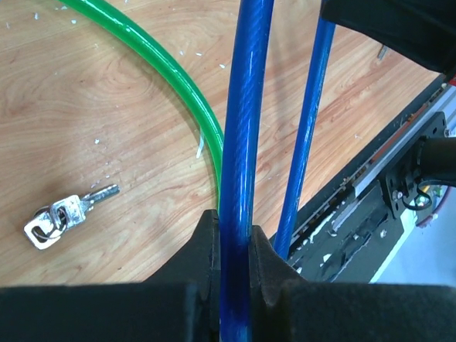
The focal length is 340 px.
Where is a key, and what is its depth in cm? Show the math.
Position in the image: (58, 217)
Endpoints: (63, 199), (81, 223)
Apparent span = √((81 - 63)² + (223 - 199)²) = 30 px
Real span ≈ 1.7 cm
Distance = focal length · real span / apparent span = 340 · 1.7 / 30 = 19.3 cm
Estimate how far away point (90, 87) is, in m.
0.192
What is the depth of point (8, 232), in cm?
17.2
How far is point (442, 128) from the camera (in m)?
0.503
